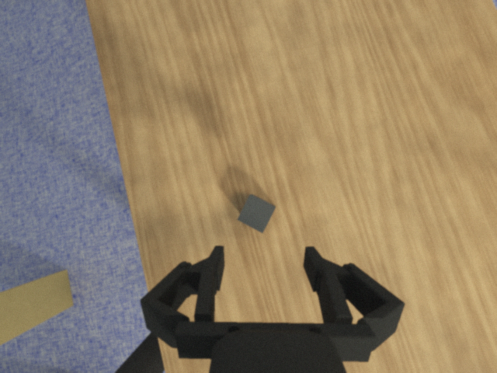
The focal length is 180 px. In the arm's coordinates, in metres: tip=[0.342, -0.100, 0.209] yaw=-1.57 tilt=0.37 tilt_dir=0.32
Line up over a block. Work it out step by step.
Block: at (256, 213)
Where the gripper would land: (268, 228)
Offset right in the picture ≈ -0.013 m
Offset up in the picture ≈ 0.025 m
Picture right, in the arm's axes = (cos(yaw), sin(yaw)) = (cos(-1.57), sin(-1.57)) = (0.001, -1.000)
Picture up, in the arm's axes = (-sin(yaw), cos(yaw)) = (1.000, 0.001)
Move = offset right × picture right + offset up × picture up = -0.013 × (0.001, -1.000) + 0.025 × (1.000, 0.001) = (0.025, 0.013) m
Target = tip + move = (0.342, -0.100) + (0.025, 0.013) = (0.367, -0.087) m
Distance to move = √(0.025² + 0.013²) = 0.028 m
Already lined up (within 0.02 m)? 0.028 ≥ 0.02, so no
